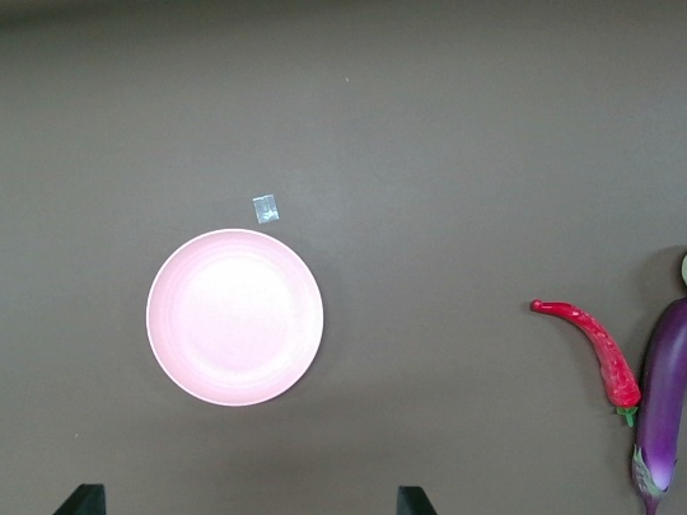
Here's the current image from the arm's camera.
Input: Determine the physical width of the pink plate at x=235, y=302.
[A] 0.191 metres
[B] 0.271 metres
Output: A
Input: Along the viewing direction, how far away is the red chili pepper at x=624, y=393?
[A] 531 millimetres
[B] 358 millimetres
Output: A
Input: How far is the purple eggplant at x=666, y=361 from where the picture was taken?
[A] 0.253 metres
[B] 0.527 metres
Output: B
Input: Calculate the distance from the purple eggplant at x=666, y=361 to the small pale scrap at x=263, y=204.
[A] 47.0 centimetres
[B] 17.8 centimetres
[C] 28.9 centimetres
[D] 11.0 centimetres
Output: A
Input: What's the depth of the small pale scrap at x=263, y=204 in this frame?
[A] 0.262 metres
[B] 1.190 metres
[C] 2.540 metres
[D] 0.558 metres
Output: D
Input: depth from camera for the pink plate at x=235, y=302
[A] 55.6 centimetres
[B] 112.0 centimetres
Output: A
